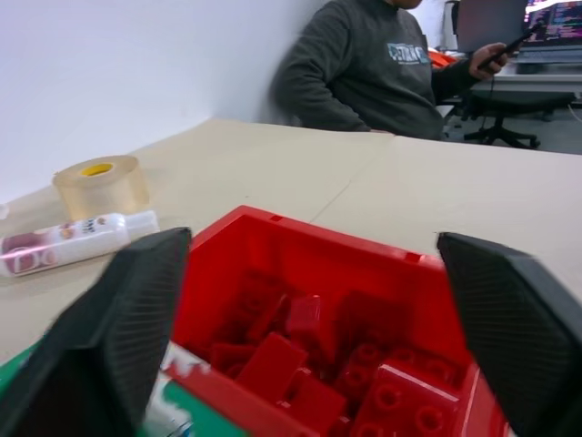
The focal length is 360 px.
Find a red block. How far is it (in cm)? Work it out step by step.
Pixel: (267, 375)
Opposite edges: (253, 356), (292, 380)
Size in pixels = √((292 - 253)² + (380 - 356)²) = 46 px
Actual size ≈ 2.4 cm
Distance from the camera = focal length × actual size / size in pixels = 360 × 2.4 / 46 = 18.8 cm
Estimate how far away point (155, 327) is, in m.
0.074
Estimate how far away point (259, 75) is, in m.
0.867
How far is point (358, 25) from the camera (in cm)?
89.7
